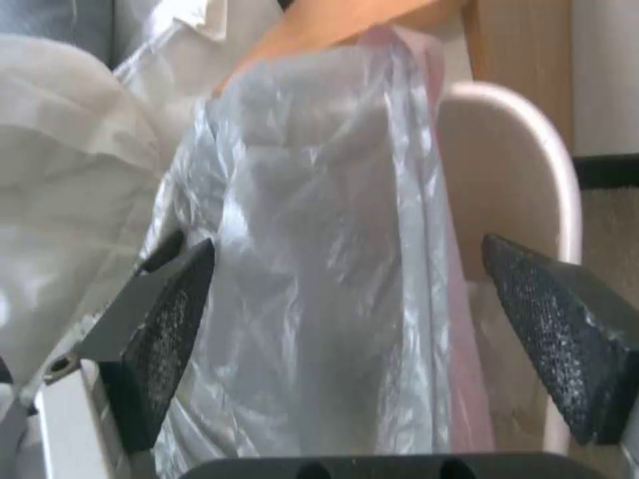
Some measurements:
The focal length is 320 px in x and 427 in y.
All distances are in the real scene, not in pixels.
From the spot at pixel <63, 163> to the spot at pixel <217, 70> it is 284 mm.
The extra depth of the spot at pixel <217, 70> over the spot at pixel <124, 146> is 173 mm.
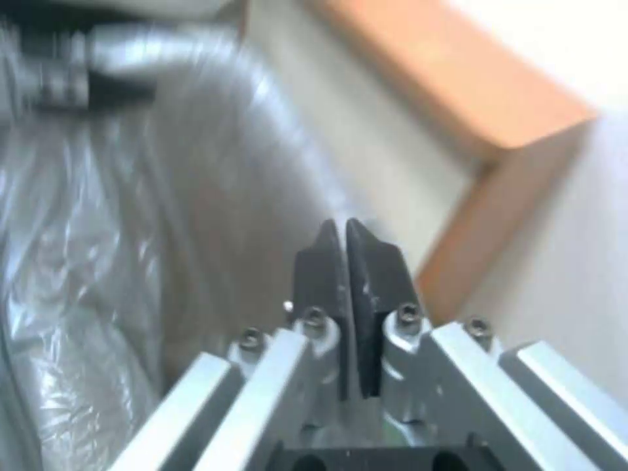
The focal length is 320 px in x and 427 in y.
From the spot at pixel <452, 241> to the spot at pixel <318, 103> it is 197 mm.
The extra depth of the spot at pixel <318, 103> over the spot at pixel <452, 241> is 81 mm.
